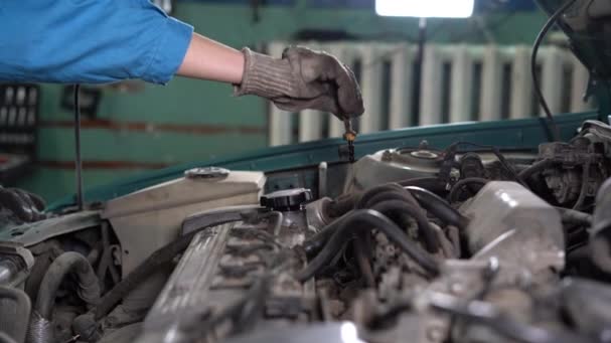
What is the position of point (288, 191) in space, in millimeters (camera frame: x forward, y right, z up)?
(1301, -31, -36)

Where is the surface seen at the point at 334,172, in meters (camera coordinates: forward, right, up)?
(1.80, 0.07, 0.00)

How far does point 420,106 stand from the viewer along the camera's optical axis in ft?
11.4

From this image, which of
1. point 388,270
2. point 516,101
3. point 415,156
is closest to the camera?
point 388,270

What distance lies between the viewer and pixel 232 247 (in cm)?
106

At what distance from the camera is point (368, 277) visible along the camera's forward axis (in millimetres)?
1026

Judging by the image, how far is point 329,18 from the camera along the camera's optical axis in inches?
139

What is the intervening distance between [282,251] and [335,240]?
0.26ft

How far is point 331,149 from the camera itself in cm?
183

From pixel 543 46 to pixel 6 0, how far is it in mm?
2770

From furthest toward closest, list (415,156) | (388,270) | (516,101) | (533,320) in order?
(516,101) → (415,156) → (388,270) → (533,320)

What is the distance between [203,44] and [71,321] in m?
0.61

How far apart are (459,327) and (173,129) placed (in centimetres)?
304

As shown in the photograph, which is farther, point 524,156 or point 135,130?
point 135,130

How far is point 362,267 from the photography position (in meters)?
1.05

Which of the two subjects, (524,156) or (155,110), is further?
(155,110)

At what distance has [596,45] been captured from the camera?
1631 millimetres

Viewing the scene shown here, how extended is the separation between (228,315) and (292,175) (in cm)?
105

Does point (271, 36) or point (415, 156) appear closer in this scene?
point (415, 156)

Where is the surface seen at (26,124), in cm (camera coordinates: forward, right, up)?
(350, -134, 23)

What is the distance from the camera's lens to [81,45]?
50.1 inches

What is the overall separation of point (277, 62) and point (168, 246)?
42cm

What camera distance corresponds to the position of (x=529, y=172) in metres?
1.36
